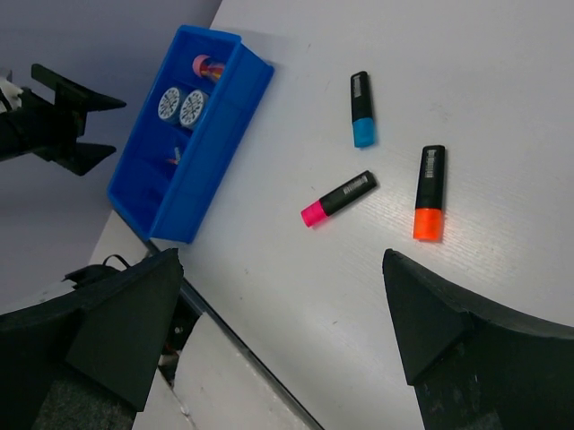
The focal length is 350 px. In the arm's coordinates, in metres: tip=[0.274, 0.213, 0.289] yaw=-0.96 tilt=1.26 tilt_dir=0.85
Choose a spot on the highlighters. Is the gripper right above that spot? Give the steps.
Highlighters: pixel (338, 198)
Going straight down, the gripper lands at: (447, 296)
Error right in the image ≈ -0.111 m
Error up in the image ≈ 0.123 m
Image right, in the arm's axes = (cos(yaw), sin(yaw)) = (cos(-0.96), sin(-0.96)) = (0.574, -0.819)
Image up, in the arm's axes = (-sin(yaw), cos(yaw)) = (0.819, 0.574)
Move = error right * image right + error up * image up = -0.111 * (0.574, -0.819) + 0.123 * (0.819, 0.574) = (0.037, 0.162) m
New position = tip + move = (0.274, 0.213) + (0.037, 0.162) = (0.311, 0.375) m
Length of the move = sqrt(0.037^2 + 0.162^2) = 0.166 m
Lined up (within 0.02 m)? 0.166 >= 0.02, so no
